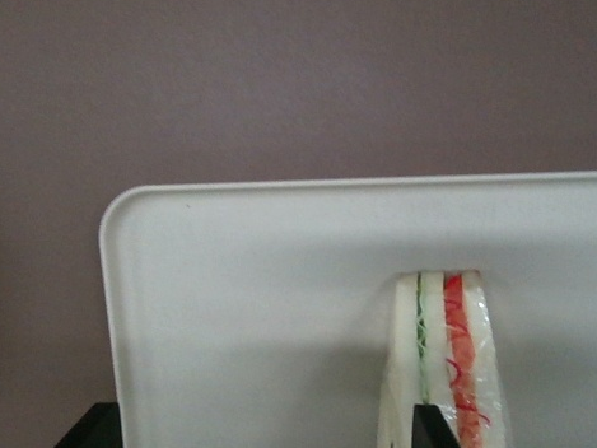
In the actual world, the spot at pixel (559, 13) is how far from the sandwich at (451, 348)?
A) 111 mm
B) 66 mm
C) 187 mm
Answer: C) 187 mm
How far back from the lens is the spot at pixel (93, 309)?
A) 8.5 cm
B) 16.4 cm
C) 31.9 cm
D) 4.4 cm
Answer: C) 31.9 cm
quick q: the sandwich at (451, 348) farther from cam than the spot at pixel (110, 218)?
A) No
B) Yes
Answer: A) No
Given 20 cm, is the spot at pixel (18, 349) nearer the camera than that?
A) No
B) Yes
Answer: A) No
